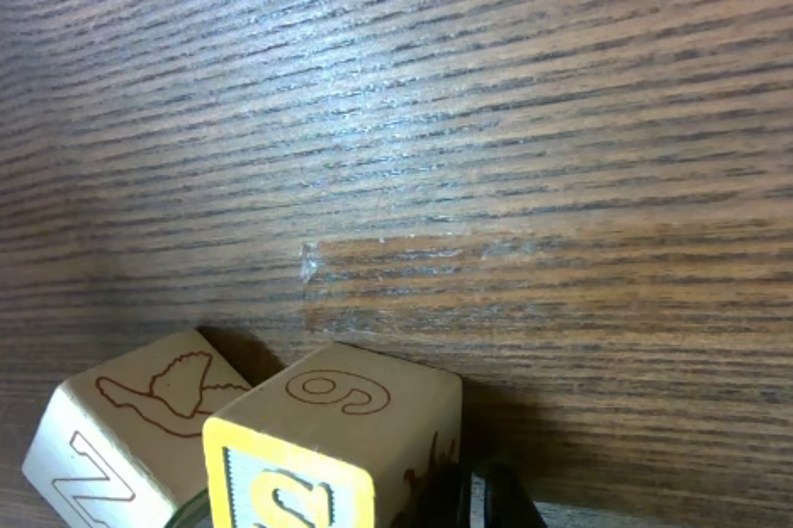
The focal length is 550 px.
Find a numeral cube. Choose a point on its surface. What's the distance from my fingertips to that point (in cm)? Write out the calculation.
Where the fingertips would meet: pixel (476, 487), depth ≈ 9.5 cm
Numeral cube: pixel (325, 445), depth ≈ 7.4 cm
Forward = object depth − fingertip depth = 7.4 − 9.5 = -2.1 cm
Right of the fingertips ≈ -2.0 cm
Down from the fingertips ≈ -1.3 cm
Distance = √(forward² + right² + down²) = √((-2.1)² + (-2.0)² + (-1.3)²) = 3.2 cm
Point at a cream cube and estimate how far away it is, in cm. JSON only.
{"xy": [114, 459], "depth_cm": 9.2}
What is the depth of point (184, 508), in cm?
9.4
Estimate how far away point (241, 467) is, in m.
0.08
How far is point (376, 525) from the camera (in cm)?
7.3
